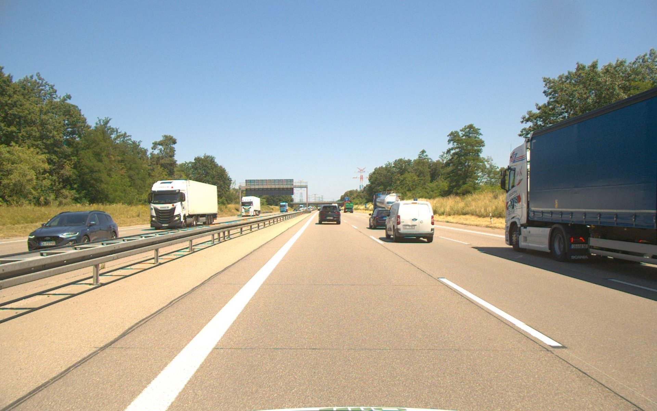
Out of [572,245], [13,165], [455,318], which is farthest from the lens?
[13,165]

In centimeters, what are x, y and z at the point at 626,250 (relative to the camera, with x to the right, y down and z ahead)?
(818, 129, 1545)

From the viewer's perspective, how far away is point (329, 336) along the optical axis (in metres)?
6.54

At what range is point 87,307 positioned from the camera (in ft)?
27.4

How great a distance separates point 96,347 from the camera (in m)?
6.03

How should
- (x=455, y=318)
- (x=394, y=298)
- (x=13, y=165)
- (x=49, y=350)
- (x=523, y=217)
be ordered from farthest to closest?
(x=13, y=165) → (x=523, y=217) → (x=394, y=298) → (x=455, y=318) → (x=49, y=350)

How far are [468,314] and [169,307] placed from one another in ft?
14.6

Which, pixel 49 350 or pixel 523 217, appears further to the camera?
pixel 523 217

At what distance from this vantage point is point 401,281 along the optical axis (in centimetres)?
1157

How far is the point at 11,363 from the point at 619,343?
6.52m

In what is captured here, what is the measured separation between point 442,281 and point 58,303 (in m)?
7.27

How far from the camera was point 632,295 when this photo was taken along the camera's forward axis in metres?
9.87

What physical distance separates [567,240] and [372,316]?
401 inches

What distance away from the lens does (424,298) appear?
949 cm

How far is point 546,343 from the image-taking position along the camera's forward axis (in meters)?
6.42

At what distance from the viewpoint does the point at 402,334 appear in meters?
6.66

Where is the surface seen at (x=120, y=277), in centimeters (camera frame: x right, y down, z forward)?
(-456, 154, 1183)

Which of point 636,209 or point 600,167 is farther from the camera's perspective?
point 600,167

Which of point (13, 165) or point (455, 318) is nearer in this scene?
point (455, 318)

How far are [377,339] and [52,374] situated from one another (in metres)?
3.38

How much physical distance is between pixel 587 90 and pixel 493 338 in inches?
2101

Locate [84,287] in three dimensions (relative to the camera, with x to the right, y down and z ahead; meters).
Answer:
(-4.73, 1.54, 10.45)

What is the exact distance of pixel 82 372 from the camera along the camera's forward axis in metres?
5.11
